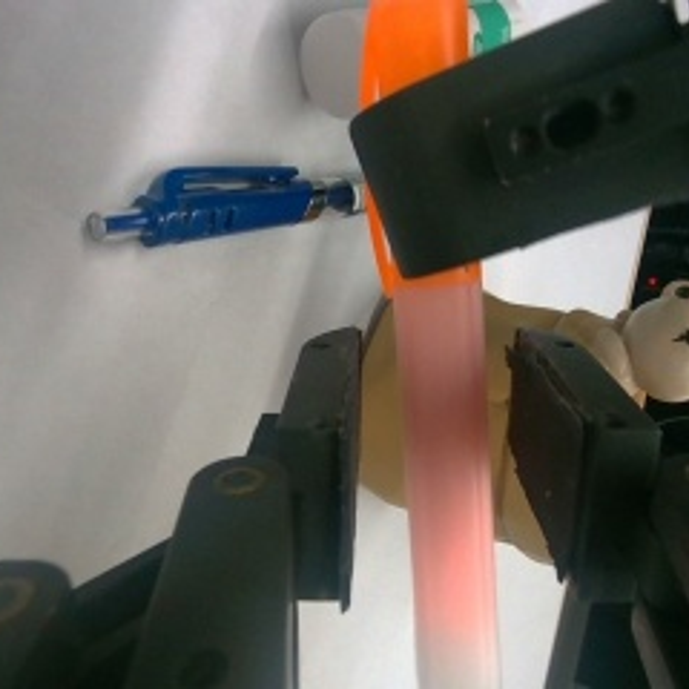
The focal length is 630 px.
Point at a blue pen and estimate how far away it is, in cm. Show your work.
Location: (202, 202)
Opposite edges: (219, 168), (229, 233)
Apparent size = √((229 - 219)² + (233 - 168)²) = 66 px
Physical size ≈ 1.5 cm
Depth = focal length · physical size / apparent size = 630 · 1.5 / 66 = 14.3 cm
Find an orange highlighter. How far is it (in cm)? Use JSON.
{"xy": [455, 578], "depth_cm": 9.0}
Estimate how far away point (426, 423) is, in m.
0.088
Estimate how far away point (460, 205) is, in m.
0.074
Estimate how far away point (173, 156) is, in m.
0.137
